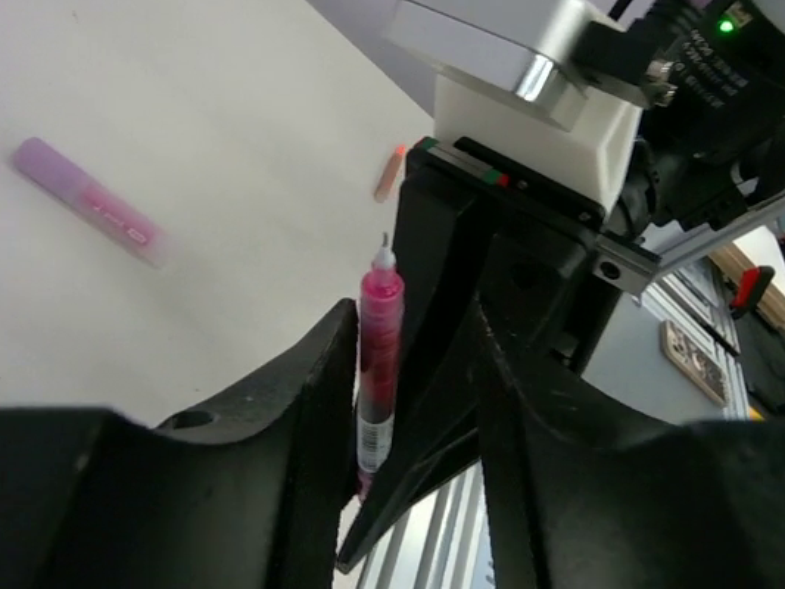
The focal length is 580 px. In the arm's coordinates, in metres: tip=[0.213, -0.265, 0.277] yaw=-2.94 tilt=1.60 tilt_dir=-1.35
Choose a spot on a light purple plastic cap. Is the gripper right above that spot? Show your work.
Light purple plastic cap: at (58, 174)
Going straight down, the gripper lands at: (118, 534)
Gap right in the image ≈ -0.109 m
Gap up in the image ≈ 0.198 m
Image right, in the arm's axes = (cos(yaw), sin(yaw)) = (cos(-2.94), sin(-2.94)) = (-0.980, -0.200)
Image up, in the arm's axes = (-sin(yaw), cos(yaw)) = (0.200, -0.980)
Move = gap right × image right + gap up × image up = -0.109 × (-0.980, -0.200) + 0.198 × (0.200, -0.980) = (0.146, -0.172) m
New position = tip + move = (0.213, -0.265) + (0.146, -0.172) = (0.359, -0.437) m
Distance to move = √(0.146² + (-0.172)²) = 0.226 m
Lined up (within 0.02 m)? 0.226 ≥ 0.02, so no
